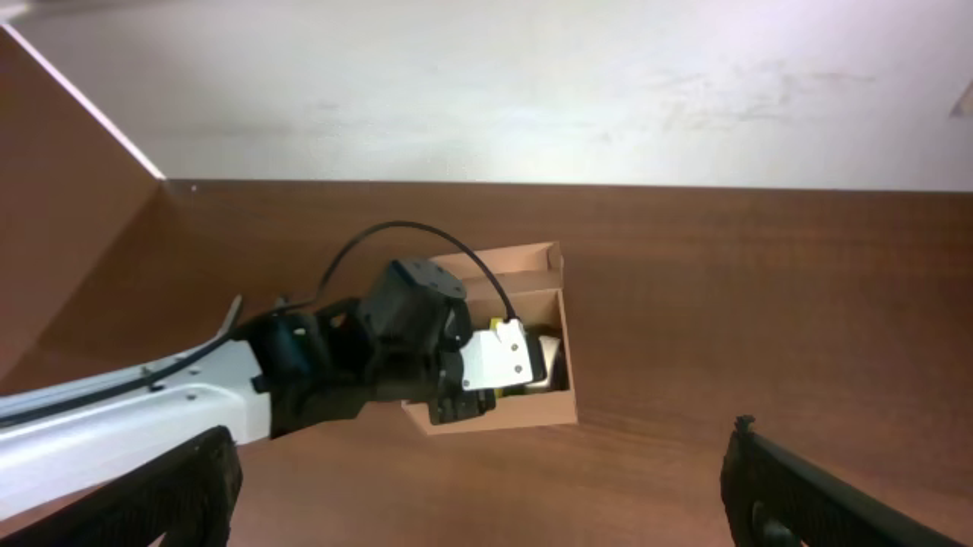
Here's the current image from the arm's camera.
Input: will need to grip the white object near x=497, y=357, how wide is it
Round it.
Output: 6 cm
